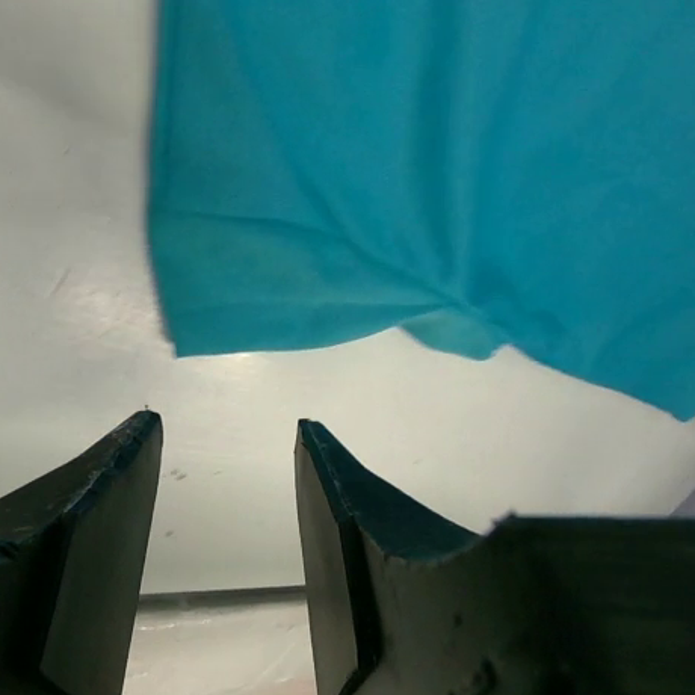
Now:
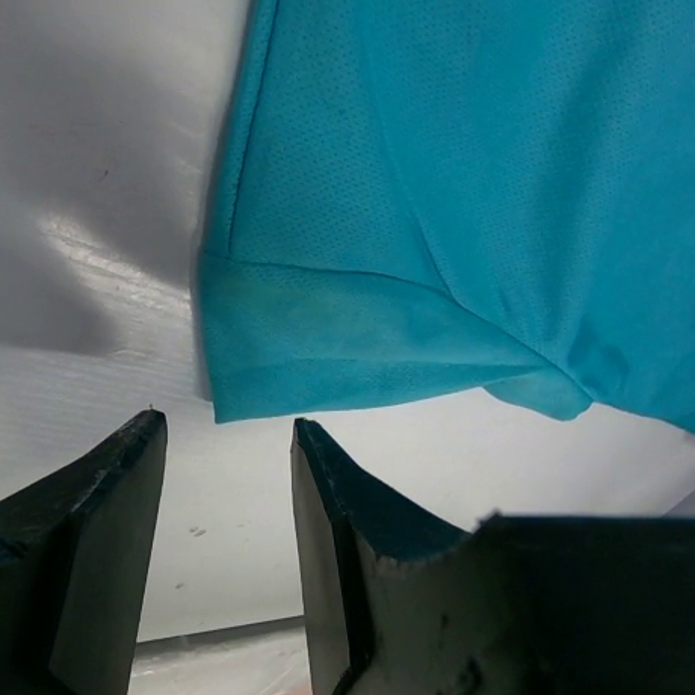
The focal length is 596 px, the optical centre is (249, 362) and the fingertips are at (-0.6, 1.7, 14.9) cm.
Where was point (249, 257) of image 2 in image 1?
[182, 208]
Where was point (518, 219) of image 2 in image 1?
[397, 177]
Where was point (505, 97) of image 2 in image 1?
[365, 83]
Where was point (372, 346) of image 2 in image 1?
[295, 288]
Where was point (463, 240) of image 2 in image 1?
[352, 194]
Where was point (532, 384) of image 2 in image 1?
[444, 324]
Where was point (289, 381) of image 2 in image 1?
[232, 320]
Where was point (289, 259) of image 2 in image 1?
[214, 209]
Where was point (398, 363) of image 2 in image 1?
[321, 304]
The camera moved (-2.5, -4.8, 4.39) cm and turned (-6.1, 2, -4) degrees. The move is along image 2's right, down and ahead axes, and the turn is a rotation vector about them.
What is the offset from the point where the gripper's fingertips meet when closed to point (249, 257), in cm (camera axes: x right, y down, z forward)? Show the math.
In image 1: (182, 208)
Lens distortion: small
Without the rotation = (182, 208) rotated by (6.1, -2, 4) degrees = (172, 132)
Parallax in y = 132 - 257 = -125 px
Pixels from centre = 132 - 362 = -230 px
Depth = (focal length * move down - pixels from centre * move ahead) / parallax = (596 * (-4.8) - (-230) * 4.39) / (-125) = (-2860.8 - (-1009.7)) / (-125) = -1851.1 / (-125) = 14.8 cm
Right of the camera = (x - centre x) * depth / focal length = (249 - 249) * 14.8 / 596 = 0.0 cm
Down from the camera = (y - centre y) * depth / focal length = (257 - 362) * 14.8 / 596 = -2.6 cm
From the fingertips = (right, down, depth) - fingertips = (0.0, -2.6, 14.8) - (-0.6, 1.7, 14.9) = (0.6, -4.3, -0.1) cm
If I closed now, would that point be between the fingertips? no
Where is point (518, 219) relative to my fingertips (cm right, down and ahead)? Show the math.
In image 1: (397, 177)
Lens distortion: small
Without the rotation = (397, 177) rotated by (6.1, -2, 4) degrees = (396, 117)
Parallax in x = 396 - 518 = -122 px
Pixels from centre = 396 - 249 = 147 px
Depth = (focal length * move right - pixels from centre * move ahead) / parallax = (596 * (-2.5) - 147 * 4.39) / (-122) = (-1490 - 645.33) / (-122) = -2135.33 / (-122) = 17.5 cm
Right of the camera = (x - centre x) * depth / focal length = (518 - 249) * 17.5 / 596 = 7.9 cm
Down from the camera = (y - centre y) * depth / focal length = (219 - 362) * 17.5 / 596 = -4.2 cm
From the fingertips = (right, down, depth) - fingertips = (7.9, -4.2, 17.5) - (-0.6, 1.7, 14.9) = (8.5, -5.9, 2.6) cm
If I closed now, would that point be between the fingertips? no
